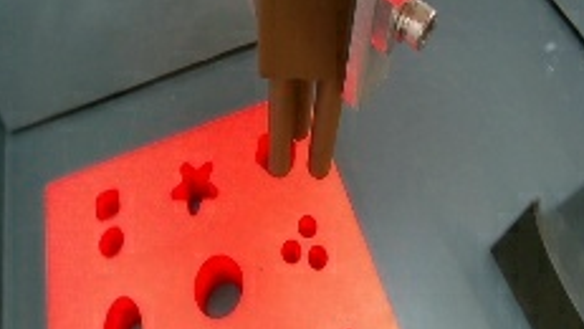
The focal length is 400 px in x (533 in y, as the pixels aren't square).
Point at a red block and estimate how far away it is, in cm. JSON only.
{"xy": [158, 244], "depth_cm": 30.0}
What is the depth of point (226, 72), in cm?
43.9
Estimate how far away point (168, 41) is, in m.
0.423
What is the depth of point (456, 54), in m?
0.463
